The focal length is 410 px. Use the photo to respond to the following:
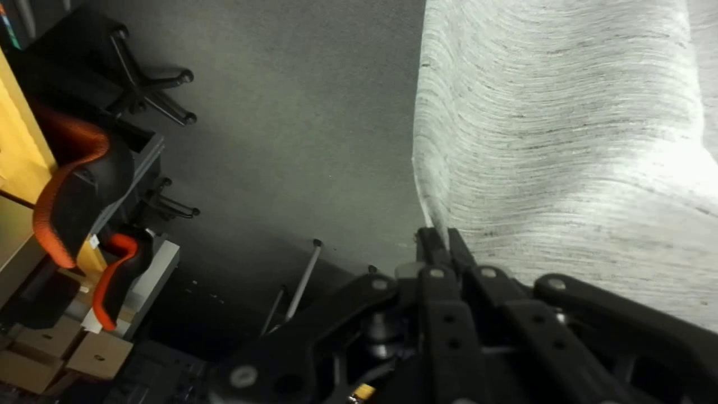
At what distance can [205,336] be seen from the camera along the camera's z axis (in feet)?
20.325

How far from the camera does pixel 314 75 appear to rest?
6.255 ft

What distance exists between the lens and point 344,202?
2.721 meters

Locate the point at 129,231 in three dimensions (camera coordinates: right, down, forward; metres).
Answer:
(-1.688, 0.208, 3.025)

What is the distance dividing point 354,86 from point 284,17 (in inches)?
16.29

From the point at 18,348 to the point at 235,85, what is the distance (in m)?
2.928

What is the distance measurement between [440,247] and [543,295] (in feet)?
0.130

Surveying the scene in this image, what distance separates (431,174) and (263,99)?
6.995ft

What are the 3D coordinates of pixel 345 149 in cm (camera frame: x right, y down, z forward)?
(-7.7, -29.7, 227.7)

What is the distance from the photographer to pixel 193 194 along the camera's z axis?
10.826 ft

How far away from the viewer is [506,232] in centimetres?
16.8

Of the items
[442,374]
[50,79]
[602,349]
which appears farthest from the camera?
[50,79]

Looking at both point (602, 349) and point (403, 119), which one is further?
point (403, 119)

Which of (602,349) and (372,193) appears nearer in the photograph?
(602,349)

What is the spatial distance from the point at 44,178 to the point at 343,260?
216.7 centimetres

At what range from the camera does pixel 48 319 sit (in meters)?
2.656

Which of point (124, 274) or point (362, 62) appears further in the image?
point (124, 274)

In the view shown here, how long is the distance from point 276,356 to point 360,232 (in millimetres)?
2879

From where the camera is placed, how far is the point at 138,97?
222.9 centimetres

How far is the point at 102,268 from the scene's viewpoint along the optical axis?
9.640ft

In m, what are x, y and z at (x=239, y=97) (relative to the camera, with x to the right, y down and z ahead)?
(-0.640, -0.562, 2.199)

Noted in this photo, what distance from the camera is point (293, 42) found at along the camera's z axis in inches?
70.56

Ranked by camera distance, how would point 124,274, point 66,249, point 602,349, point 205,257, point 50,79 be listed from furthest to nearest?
point 205,257 > point 124,274 > point 50,79 > point 66,249 > point 602,349
